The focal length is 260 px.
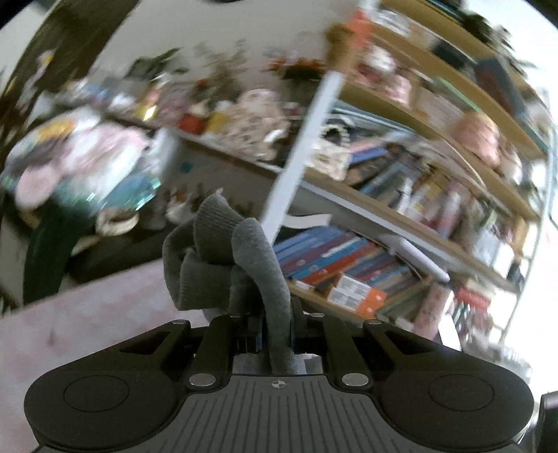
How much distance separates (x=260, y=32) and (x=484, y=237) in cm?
108.4

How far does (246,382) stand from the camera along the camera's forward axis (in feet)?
0.19

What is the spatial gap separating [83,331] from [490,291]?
1125 mm

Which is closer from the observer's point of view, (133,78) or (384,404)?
(384,404)

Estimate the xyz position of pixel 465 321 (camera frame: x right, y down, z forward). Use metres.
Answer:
(0.642, 0.279, 0.698)

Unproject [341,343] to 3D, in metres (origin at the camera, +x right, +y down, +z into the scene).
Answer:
(0.020, 0.033, 0.078)

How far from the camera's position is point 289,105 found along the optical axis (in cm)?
71.0

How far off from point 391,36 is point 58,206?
0.94m

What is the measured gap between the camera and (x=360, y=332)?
0.09 m

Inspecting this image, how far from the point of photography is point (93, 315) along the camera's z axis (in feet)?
0.79

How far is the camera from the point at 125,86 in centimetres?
79.0

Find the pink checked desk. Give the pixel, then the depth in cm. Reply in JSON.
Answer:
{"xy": [87, 314], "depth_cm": 23.7}

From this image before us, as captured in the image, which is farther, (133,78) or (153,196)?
(133,78)

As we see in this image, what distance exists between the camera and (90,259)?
342mm

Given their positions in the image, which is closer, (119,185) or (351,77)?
(119,185)

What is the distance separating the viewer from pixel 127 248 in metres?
0.42

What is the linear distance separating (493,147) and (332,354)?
0.87 meters

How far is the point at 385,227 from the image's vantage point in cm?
73.4
